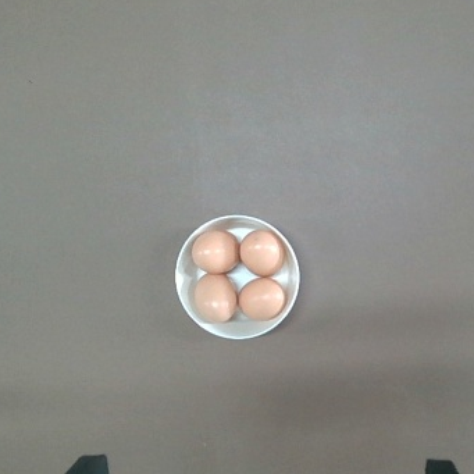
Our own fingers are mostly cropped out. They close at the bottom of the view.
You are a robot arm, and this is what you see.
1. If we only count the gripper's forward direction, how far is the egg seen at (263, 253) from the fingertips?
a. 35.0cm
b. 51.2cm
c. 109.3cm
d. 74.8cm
a.
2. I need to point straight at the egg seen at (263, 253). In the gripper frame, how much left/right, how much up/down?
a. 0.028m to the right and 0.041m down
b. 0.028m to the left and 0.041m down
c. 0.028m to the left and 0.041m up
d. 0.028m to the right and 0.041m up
c.
